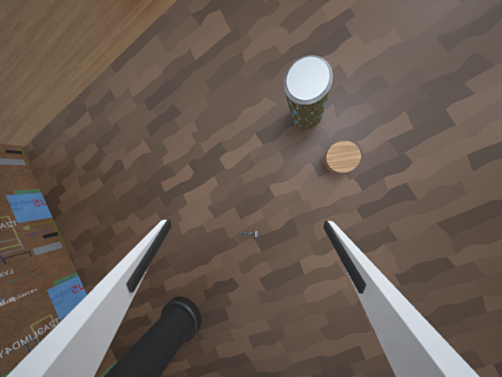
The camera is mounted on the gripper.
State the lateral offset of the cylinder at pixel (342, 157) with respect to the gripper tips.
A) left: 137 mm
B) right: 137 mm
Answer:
B
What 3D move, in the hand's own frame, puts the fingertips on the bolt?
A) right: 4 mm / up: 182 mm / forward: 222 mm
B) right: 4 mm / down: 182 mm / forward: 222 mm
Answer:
B
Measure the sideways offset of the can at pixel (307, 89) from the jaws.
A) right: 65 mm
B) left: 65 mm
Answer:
A
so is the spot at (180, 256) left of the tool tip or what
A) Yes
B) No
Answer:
A
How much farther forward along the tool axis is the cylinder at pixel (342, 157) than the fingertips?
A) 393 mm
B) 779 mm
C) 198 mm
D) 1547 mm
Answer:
C
